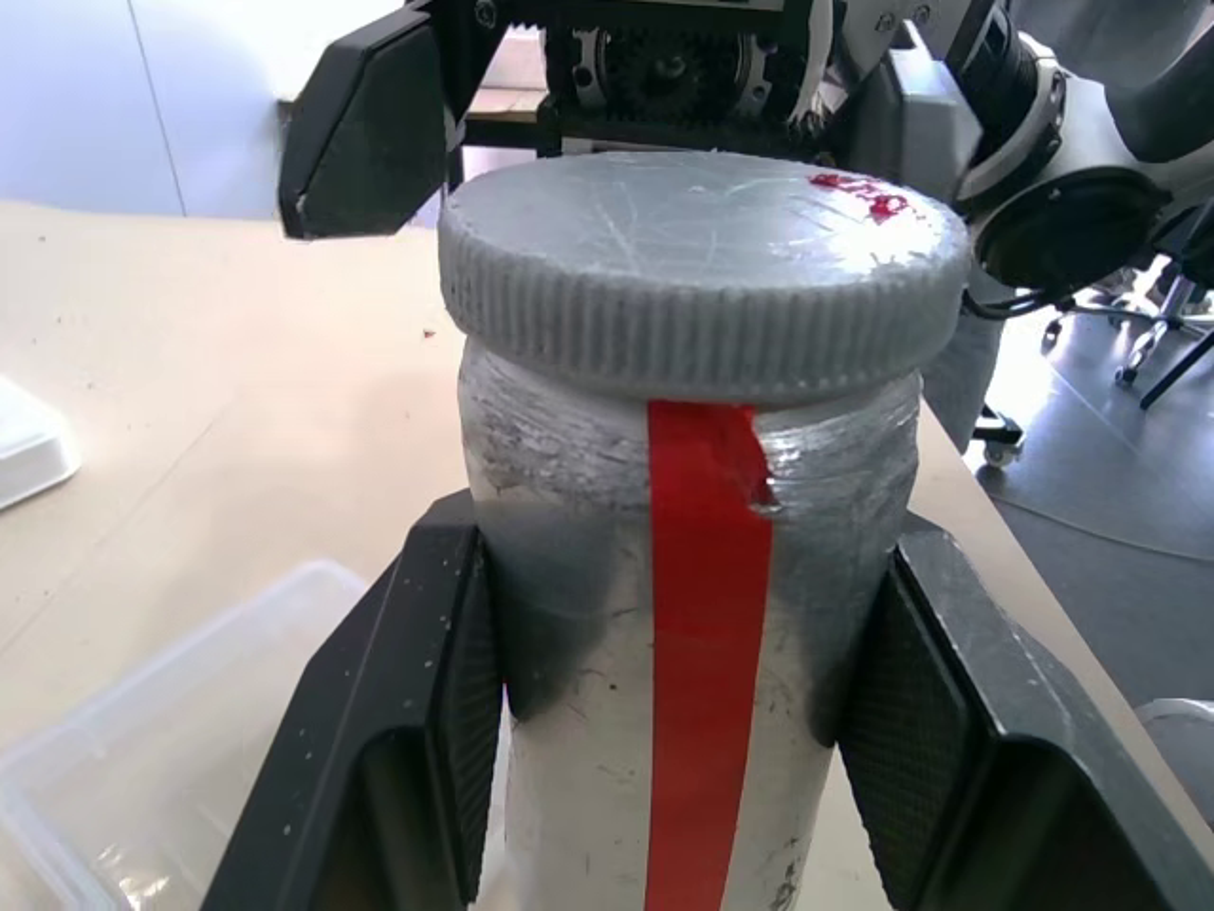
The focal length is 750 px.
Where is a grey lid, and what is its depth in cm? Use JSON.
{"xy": [693, 276], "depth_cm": 5.7}
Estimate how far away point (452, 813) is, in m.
0.064
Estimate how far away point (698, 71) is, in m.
0.147
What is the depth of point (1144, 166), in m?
0.276
